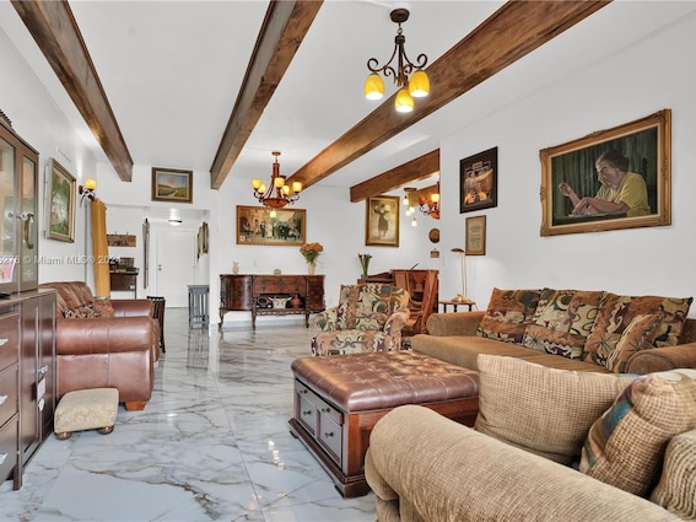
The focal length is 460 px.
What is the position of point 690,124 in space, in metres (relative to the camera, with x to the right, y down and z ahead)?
(2.18, -0.86, 2.86)

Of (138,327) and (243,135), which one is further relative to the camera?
(243,135)

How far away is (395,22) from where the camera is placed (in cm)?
293

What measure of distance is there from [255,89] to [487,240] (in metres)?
2.68

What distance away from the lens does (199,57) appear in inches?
136

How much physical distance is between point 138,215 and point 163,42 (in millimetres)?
7254

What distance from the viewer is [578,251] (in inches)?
144

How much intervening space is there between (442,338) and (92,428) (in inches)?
99.2

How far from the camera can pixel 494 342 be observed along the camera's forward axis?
3.51 meters

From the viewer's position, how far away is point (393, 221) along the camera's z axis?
9.26m

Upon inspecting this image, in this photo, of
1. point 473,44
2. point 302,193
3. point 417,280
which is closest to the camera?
point 473,44

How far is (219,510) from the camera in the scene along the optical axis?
1993mm

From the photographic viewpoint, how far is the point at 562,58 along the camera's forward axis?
11.2 feet

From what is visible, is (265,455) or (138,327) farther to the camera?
(138,327)

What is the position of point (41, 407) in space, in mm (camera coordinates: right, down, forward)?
(-1727, 823, 2612)

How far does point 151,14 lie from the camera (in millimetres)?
2889

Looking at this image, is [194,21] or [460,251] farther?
[460,251]

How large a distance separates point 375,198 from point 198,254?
5.21 meters

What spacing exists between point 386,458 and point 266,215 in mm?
7308

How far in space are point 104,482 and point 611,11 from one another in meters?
3.87

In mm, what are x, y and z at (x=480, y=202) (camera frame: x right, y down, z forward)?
(1394, -619, 4777)

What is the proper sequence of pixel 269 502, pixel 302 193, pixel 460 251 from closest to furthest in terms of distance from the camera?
pixel 269 502, pixel 460 251, pixel 302 193

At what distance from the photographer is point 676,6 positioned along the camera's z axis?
2.75m
